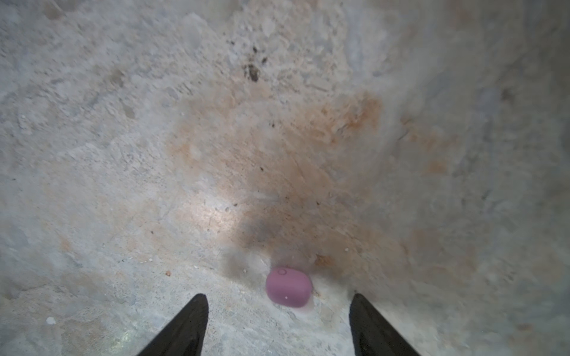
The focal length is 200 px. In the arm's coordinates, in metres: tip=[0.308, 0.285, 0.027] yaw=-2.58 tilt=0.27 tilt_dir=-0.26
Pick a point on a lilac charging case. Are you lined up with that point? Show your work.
Lilac charging case: pixel (288, 283)
Going straight down, the gripper lands at: (273, 301)
Error right in the image ≈ 0.006 m
Error up in the image ≈ 0.008 m
Image right, in the arm's axes = (cos(yaw), sin(yaw)) = (cos(-2.58), sin(-2.58)) = (-0.846, -0.533)
Image up, in the arm's axes = (-sin(yaw), cos(yaw)) = (0.533, -0.846)
Move = error right × image right + error up × image up = 0.006 × (-0.846, -0.533) + 0.008 × (0.533, -0.846) = (-0.001, -0.010) m
New position = tip + move = (0.308, 0.285) + (-0.001, -0.010) = (0.307, 0.275) m
Length of the move = √((-0.001)² + (-0.010)²) = 0.010 m
Lined up (within 0.02 m)? 0.010 < 0.02, so yes
